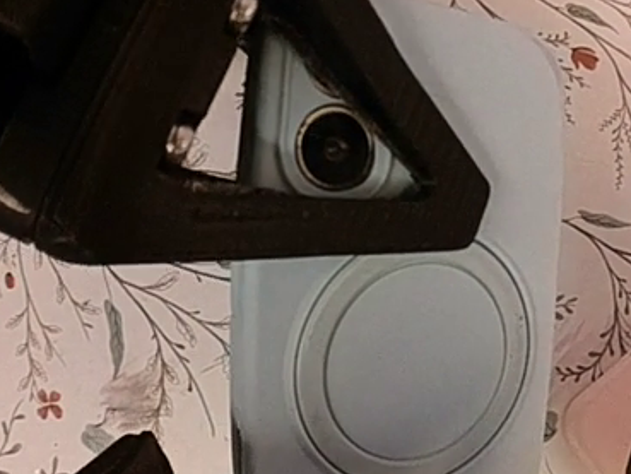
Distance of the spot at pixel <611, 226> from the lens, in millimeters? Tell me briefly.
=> Approximately 243 millimetres.
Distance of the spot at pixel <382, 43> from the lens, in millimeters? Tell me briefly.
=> Depth: 91 millimetres.
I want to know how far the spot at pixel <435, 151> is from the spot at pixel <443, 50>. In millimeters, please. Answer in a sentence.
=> They're about 25 millimetres apart.
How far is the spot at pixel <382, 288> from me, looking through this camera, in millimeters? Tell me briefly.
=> Estimated at 113 millimetres.
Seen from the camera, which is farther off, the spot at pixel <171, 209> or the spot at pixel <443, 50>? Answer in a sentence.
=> My answer is the spot at pixel <443, 50>.
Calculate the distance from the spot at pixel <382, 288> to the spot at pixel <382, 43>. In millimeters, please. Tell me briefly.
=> Roughly 47 millimetres in a straight line.
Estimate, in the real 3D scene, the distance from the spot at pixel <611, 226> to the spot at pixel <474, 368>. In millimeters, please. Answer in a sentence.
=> I get 162 millimetres.
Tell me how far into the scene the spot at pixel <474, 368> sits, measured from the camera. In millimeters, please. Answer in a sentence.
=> The camera is 120 millimetres from the spot at pixel <474, 368>.
